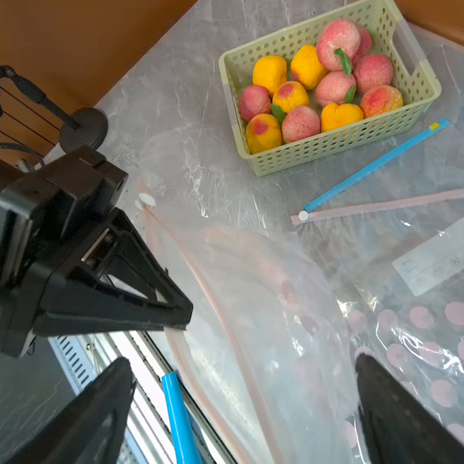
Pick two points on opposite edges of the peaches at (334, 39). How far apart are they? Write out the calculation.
Physical size ≈ 6.2 cm
Edges: (323, 29), (353, 58)
Size in pixels = √((353 - 323)² + (58 - 29)²) = 42 px
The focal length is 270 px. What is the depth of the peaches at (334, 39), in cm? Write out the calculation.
Depth = focal length × physical size / size in pixels = 270 × 6.2 / 42 = 39.9 cm
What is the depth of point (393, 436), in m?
0.07
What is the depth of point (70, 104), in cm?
61.7
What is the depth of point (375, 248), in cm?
40.9
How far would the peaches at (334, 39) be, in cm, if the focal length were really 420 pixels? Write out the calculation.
Depth = focal length × physical size / size in pixels = 420 × 6.2 / 42 = 62.0 cm
